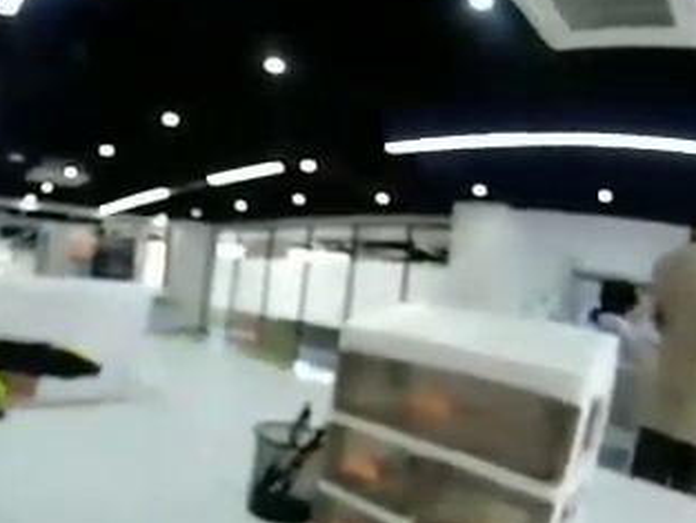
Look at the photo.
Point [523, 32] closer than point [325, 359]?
yep
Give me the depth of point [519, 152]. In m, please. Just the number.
4.37
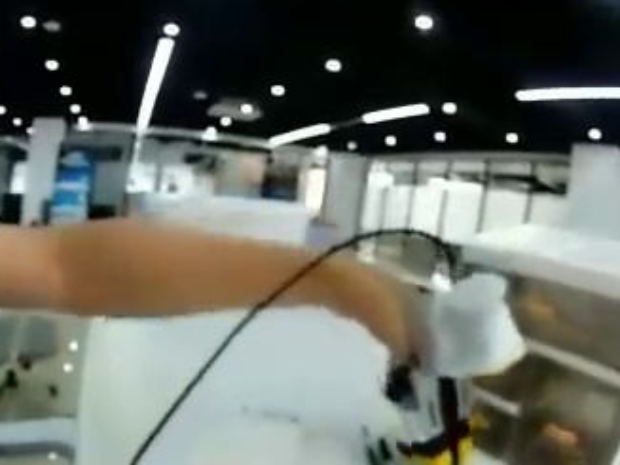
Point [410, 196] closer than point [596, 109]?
nope
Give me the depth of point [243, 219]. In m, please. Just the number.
0.86
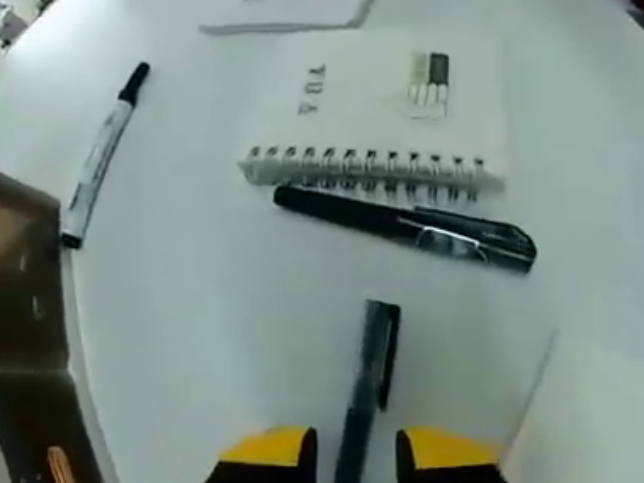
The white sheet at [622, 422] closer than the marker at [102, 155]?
yep
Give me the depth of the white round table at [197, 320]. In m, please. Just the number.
0.15
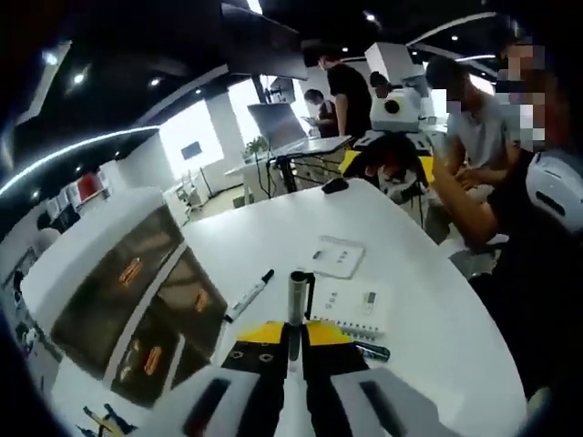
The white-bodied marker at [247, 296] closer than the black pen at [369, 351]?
nope
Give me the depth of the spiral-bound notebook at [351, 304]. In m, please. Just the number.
0.24
